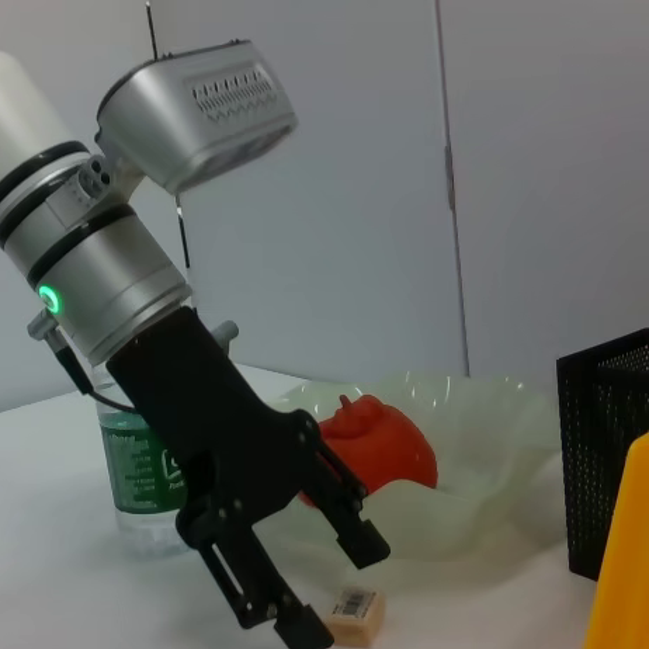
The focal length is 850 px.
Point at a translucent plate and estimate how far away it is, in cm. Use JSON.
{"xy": [467, 450], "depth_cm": 55.7}
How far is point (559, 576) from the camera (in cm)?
42.6
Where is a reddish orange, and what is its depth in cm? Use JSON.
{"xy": [375, 443], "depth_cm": 50.1}
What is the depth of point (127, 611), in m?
0.455
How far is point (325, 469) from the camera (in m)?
0.362
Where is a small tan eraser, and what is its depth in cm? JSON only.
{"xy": [357, 613], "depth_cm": 39.5}
